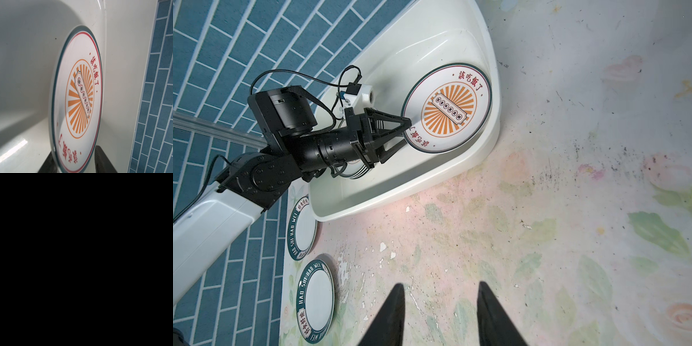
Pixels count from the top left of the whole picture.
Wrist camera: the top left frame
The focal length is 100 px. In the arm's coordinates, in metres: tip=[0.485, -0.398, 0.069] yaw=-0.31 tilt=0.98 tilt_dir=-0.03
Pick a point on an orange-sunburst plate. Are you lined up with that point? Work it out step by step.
Orange-sunburst plate: at (80, 95)
Where the gripper would land, going straight down: (68, 146)
Gap right in the picture ≈ 0.047 m
Gap up in the picture ≈ 0.037 m
Picture right, in the arm's axes = (cos(yaw), sin(yaw)) = (cos(-0.31), sin(-0.31)) = (0.952, -0.305)
Picture up, in the arm's axes = (-sin(yaw), cos(yaw)) = (0.305, 0.952)
Move = gap right · picture right + gap up · picture up = 0.047 · (0.952, -0.305) + 0.037 · (0.305, 0.952) = (0.056, 0.021) m
Target = tip + move = (0.485, -0.398) + (0.056, 0.021) = (0.541, -0.377) m
Length of the move = √(0.056² + 0.021²) = 0.060 m
Lined up (within 0.02 m)? 0.060 ≥ 0.02, so no
